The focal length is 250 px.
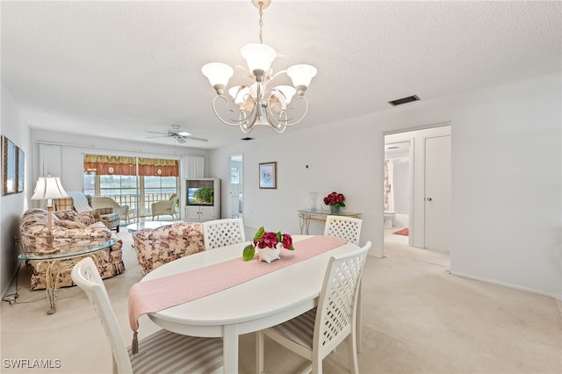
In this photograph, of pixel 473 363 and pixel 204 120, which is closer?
pixel 473 363

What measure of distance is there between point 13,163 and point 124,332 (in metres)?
2.82

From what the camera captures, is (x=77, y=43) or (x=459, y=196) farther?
(x=459, y=196)

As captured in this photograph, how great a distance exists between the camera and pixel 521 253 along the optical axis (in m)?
2.79

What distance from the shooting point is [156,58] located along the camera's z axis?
2209mm

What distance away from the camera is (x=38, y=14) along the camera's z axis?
5.32 feet

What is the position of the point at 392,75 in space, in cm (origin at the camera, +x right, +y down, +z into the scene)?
(117, -118, 258)

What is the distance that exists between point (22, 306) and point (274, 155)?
4.59 m

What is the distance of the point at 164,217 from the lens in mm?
8117

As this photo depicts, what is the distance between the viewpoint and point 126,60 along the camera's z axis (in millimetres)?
2238

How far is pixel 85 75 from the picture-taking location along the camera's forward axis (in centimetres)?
255

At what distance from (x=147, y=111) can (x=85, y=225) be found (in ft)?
7.89

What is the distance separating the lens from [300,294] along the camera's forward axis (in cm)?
126

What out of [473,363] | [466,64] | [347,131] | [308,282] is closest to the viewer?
[308,282]

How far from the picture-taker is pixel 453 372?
1612mm

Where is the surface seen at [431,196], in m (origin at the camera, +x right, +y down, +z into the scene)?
(2.71, 0.17, 4.41)

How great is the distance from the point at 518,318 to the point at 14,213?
19.6 ft

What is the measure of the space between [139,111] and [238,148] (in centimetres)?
331

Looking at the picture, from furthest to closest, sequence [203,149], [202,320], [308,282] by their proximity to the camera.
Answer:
[203,149] > [308,282] > [202,320]

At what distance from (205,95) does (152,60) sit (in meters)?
0.95

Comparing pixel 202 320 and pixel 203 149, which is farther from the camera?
pixel 203 149

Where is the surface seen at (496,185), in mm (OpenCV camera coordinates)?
(2586, -16, 2945)

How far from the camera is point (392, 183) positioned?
7855mm
